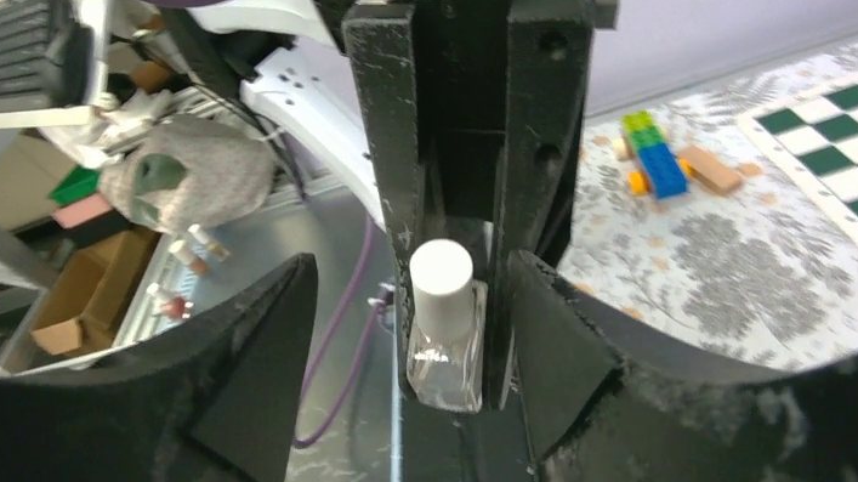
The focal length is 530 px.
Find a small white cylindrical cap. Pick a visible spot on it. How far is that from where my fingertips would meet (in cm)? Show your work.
Where the fingertips would meet: pixel (411, 262), depth ≈ 14.9 cm
Small white cylindrical cap: pixel (439, 264), depth ≈ 12.9 cm
Forward = object depth − fingertip depth = 12.9 − 14.9 = -2.0 cm
Right of the fingertips ≈ 0.7 cm
Down from the fingertips ≈ -0.2 cm
Straight-line distance = √(forward² + right² + down²) = √((-2.0)² + 0.7² + (-0.2)²) = 2.1 cm
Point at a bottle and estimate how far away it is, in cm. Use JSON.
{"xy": [449, 295], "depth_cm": 12.6}
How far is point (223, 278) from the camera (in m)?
0.780
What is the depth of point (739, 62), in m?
0.686
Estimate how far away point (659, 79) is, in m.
0.745
